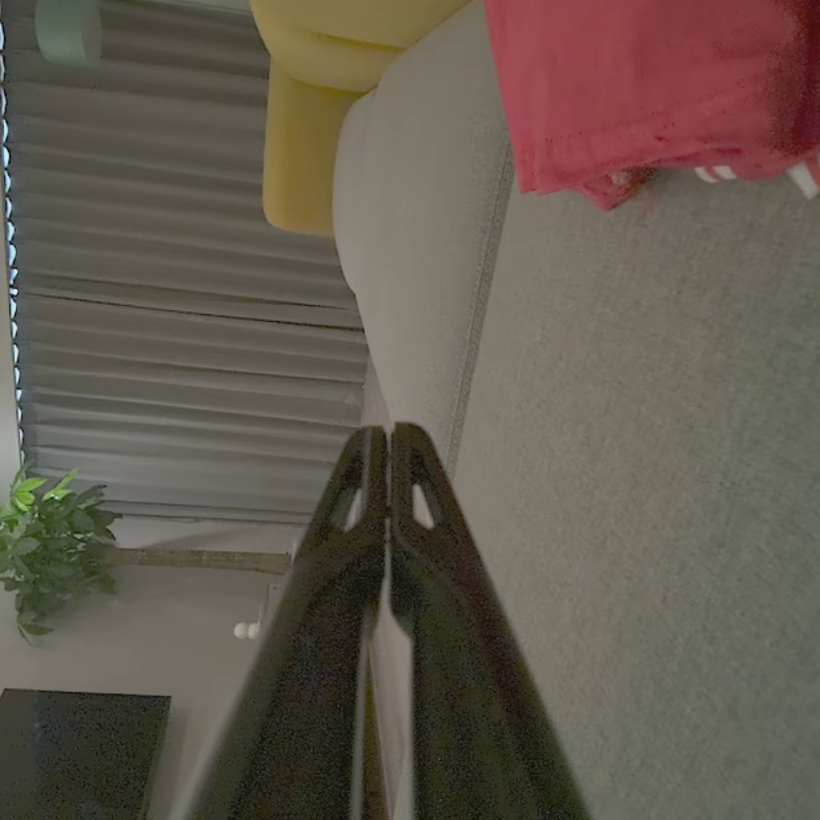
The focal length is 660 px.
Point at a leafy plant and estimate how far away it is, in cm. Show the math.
Location: (47, 538)
Endpoints: (45, 478), (48, 631)
Apparent size = sqrt((48 - 45)**2 + (631 - 478)**2) = 153 px
True size ~ 77.1 cm
Depth = focal length * true size / apparent size = 660 * 77.1 / 153 = 332.6 cm
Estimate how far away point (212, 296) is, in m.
3.668
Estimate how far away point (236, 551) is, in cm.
367.9
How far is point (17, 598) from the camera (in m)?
3.145
